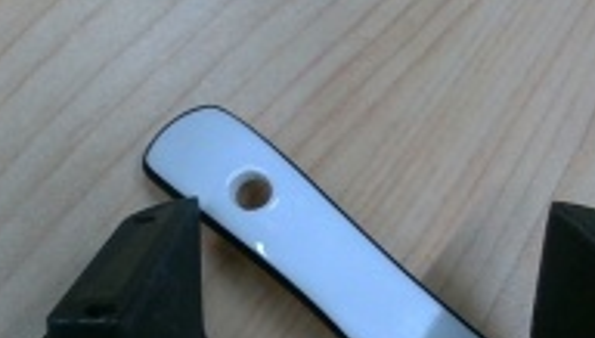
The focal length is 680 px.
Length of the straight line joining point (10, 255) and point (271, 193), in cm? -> Around 4.2 centimeters.
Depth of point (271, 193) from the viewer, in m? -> Its depth is about 0.107 meters.
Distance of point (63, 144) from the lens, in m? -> Maybe 0.114 meters.
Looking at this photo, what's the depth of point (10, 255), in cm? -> I'd estimate 10.7 centimeters.
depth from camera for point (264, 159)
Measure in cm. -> Close to 10.8 centimeters.
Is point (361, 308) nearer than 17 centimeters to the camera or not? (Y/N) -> Y
